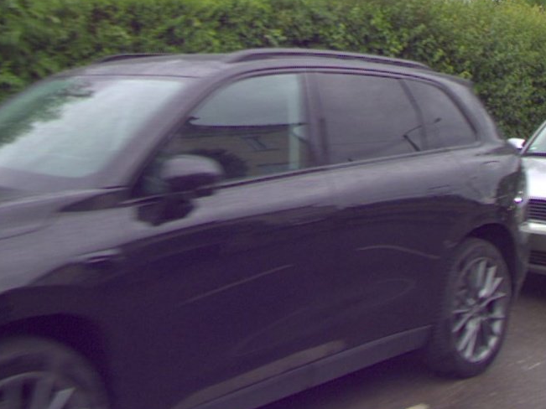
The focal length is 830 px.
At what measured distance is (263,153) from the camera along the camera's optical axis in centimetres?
420

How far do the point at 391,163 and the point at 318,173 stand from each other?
621 millimetres

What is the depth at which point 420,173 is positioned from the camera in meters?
4.25

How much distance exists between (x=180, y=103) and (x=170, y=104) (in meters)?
0.06

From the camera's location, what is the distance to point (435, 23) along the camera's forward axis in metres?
10.4

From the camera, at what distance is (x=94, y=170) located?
3038mm

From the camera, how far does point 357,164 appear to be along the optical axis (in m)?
3.94

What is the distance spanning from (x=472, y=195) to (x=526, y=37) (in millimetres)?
8734

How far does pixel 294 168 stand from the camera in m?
3.61

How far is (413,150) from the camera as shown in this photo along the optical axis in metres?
4.23

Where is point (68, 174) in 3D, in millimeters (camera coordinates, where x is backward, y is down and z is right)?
(-3034, -104, -757)

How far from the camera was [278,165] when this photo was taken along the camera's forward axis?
4.08m

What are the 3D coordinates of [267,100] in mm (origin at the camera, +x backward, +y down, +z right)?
(-3579, -432, -23)

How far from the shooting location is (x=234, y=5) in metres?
8.48

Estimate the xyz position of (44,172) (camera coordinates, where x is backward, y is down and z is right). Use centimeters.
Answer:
(-313, -12, -87)
